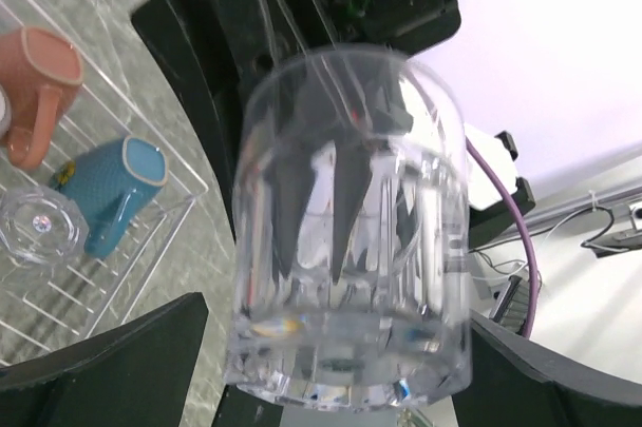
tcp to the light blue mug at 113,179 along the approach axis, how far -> It's 21.7 cm.
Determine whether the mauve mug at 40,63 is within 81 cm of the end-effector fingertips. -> Yep
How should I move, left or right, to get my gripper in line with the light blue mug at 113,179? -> Left for the light blue mug at 113,179.
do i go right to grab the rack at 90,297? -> Nope
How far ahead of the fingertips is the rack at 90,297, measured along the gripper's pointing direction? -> About 17.4 cm along the axis.
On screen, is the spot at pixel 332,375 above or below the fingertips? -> In the image, the spot at pixel 332,375 is below the fingertips.
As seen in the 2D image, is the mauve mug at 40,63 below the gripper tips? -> Nope.
